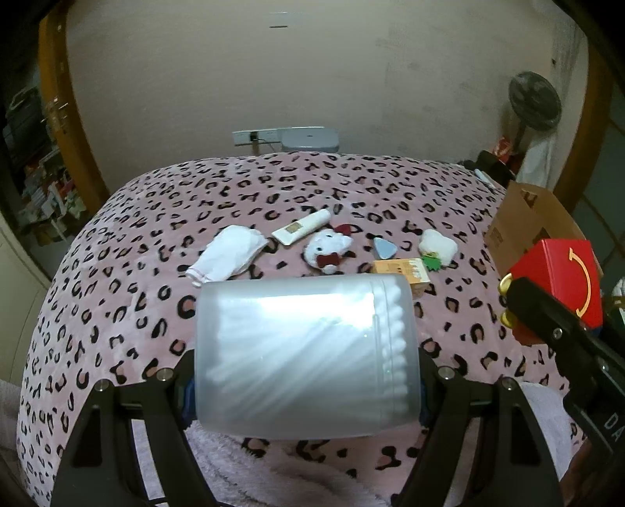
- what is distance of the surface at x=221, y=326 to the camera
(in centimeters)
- About 8.0 cm.
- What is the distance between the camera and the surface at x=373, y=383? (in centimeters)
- 7.1 cm from the camera.
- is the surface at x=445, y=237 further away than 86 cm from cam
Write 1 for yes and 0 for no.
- 0
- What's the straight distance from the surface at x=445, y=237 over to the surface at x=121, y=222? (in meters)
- It's about 0.718 m.
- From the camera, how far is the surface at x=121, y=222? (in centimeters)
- 46.2 cm, roughly.
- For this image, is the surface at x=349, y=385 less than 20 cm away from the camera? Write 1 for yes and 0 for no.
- 1
